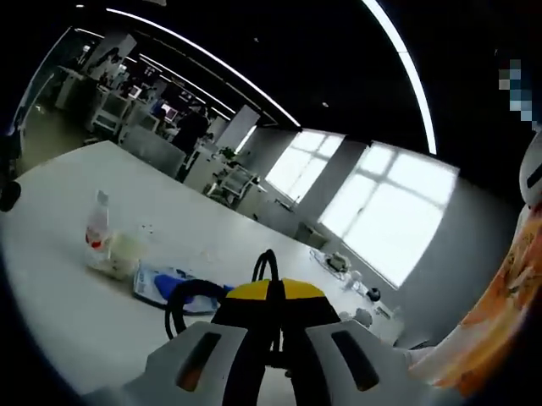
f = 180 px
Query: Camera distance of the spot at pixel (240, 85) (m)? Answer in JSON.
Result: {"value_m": 4.31}
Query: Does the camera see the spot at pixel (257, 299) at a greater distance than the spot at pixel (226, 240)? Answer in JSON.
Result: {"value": false}
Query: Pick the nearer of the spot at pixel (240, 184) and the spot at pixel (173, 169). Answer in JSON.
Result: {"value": "spot at pixel (173, 169)"}
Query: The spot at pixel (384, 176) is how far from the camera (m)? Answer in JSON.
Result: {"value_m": 2.46}
